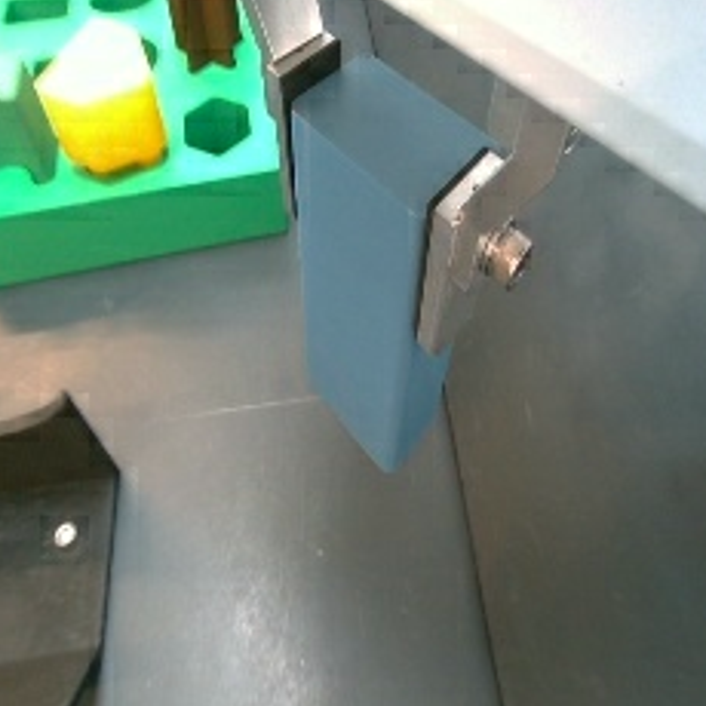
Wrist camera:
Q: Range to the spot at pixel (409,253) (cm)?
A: 11.8 centimeters
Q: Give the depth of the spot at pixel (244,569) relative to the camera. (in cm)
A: 27.1 centimeters
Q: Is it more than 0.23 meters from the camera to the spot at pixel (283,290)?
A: yes
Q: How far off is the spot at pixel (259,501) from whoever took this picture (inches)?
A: 11.3 inches
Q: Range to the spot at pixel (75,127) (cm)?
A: 29.0 centimeters
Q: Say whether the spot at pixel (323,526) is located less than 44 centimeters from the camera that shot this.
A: yes
